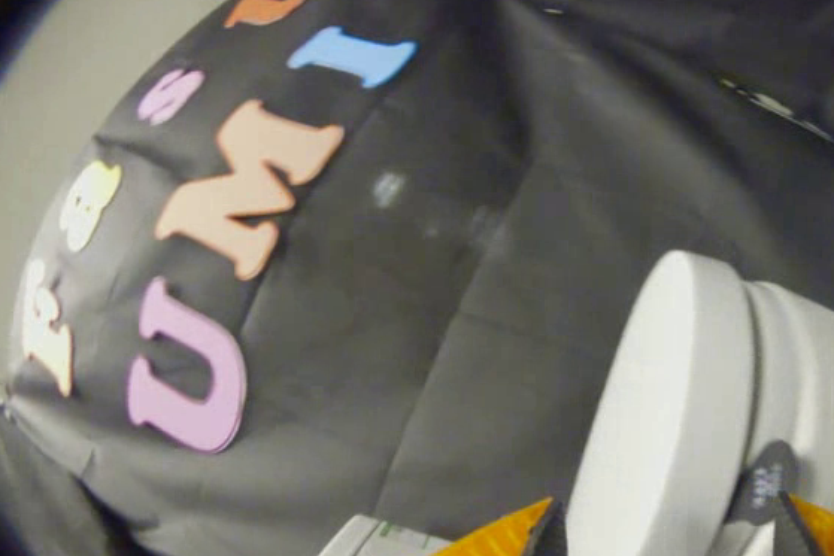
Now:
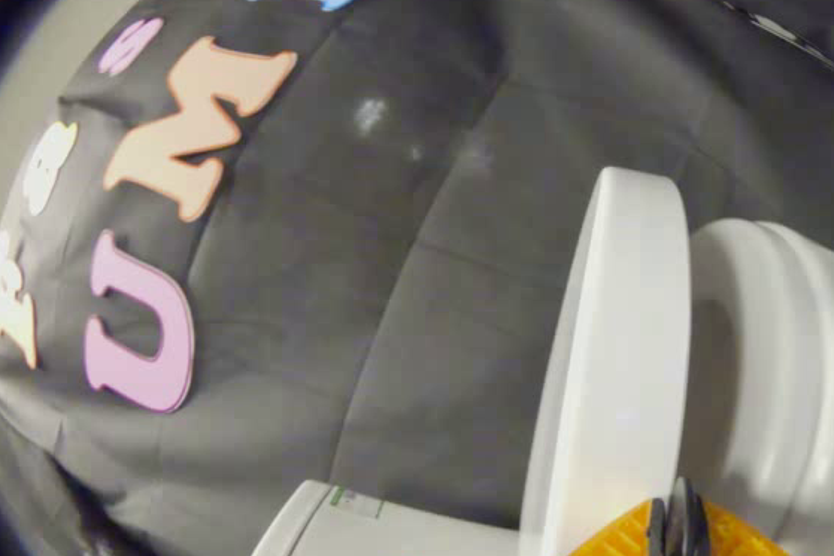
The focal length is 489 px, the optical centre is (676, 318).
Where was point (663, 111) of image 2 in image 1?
[675, 191]
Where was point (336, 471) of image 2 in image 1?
[380, 513]
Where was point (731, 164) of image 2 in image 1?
[740, 242]
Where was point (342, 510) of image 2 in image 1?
[391, 541]
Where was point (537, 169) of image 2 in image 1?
[567, 246]
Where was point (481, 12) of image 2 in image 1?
[508, 100]
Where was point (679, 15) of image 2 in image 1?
[685, 101]
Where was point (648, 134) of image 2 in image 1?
[664, 217]
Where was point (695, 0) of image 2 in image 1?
[699, 85]
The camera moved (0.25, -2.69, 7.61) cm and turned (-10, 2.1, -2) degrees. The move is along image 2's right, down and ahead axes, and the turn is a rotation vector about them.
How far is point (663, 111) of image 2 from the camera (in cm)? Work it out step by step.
In image 1: (675, 191)
Lens distortion: too large to triangulate
Depth ~ 73.1 cm
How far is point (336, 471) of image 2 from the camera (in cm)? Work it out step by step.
In image 1: (380, 513)
Lens distortion: too large to triangulate
Depth ~ 54.6 cm
